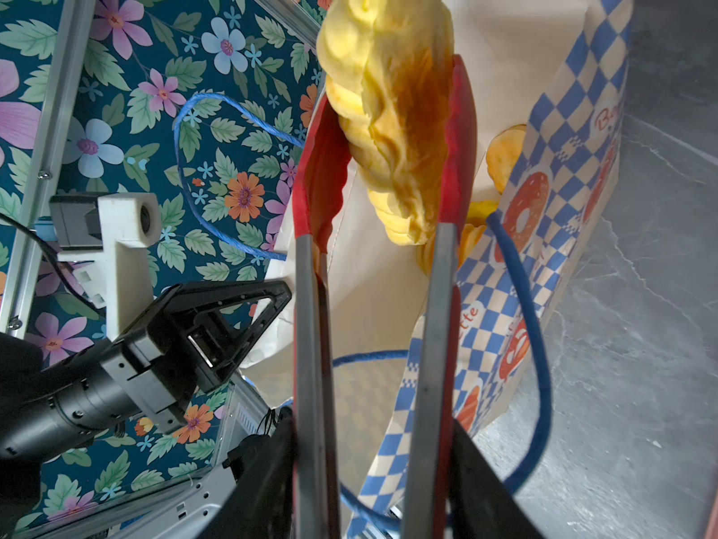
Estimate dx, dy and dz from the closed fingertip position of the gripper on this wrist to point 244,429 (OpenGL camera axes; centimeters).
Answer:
(-26.6, -30.1, -62.6)

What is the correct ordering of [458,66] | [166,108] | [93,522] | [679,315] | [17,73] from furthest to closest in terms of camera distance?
1. [93,522]
2. [166,108]
3. [17,73]
4. [679,315]
5. [458,66]

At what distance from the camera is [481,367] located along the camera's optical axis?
0.178m

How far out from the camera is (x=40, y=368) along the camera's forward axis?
0.216m

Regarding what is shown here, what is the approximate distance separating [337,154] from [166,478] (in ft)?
2.921

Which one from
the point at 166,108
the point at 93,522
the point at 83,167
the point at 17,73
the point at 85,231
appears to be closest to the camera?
the point at 85,231

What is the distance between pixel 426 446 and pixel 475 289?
0.097 metres

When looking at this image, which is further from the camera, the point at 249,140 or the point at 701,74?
the point at 249,140

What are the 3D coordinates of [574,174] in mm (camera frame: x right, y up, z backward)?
(115, 47, -156)

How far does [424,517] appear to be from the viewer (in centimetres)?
7.2

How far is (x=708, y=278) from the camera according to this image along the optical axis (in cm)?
26.2

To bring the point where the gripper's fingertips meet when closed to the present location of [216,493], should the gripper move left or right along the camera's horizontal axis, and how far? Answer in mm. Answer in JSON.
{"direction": "left", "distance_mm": 32}

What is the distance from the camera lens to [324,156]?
120 mm

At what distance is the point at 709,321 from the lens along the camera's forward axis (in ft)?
0.852

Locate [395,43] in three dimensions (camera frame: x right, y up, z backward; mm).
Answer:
(13, 75, -104)

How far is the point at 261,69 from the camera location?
2.114 ft

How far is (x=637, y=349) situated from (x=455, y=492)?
1.077 feet

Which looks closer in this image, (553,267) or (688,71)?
(553,267)

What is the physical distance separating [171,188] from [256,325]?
0.499m

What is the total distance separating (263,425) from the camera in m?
0.662

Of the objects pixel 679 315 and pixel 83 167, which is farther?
pixel 83 167

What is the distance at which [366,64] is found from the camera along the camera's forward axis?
107mm

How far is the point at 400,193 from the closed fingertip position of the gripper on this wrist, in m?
0.086

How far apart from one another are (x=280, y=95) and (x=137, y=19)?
0.875 feet

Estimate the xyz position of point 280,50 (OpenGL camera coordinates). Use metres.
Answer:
(-0.172, 0.454, -0.661)

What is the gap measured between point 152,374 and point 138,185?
0.502 meters

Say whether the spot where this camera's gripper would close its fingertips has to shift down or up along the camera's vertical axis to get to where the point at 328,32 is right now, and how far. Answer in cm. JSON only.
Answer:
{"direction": "up", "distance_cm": 13.2}
